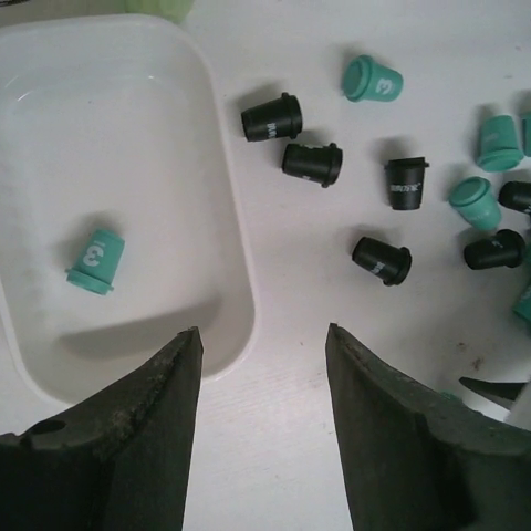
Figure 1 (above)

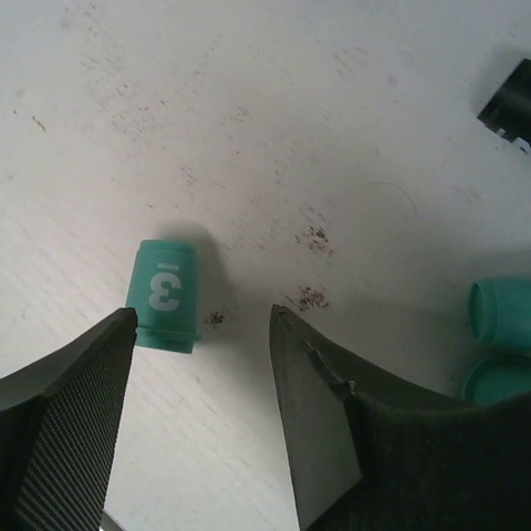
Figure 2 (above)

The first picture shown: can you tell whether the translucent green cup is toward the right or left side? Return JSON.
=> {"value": "right"}
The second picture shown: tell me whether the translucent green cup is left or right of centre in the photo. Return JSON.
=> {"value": "left"}
